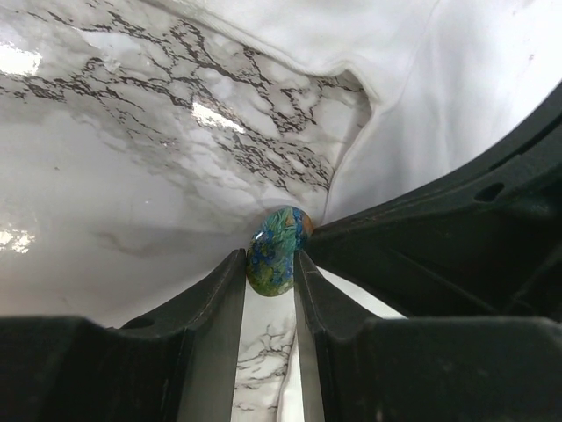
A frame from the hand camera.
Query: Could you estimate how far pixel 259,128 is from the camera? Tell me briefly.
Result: Relative to the camera, pixel 259,128 sits at a depth of 144 millimetres.
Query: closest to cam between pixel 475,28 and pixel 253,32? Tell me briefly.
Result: Looking at pixel 475,28 and pixel 253,32, the camera sits closer to pixel 253,32.
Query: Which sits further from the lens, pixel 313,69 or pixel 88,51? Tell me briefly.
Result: Ranking pixel 88,51 and pixel 313,69 by depth, the farther comes out as pixel 313,69.
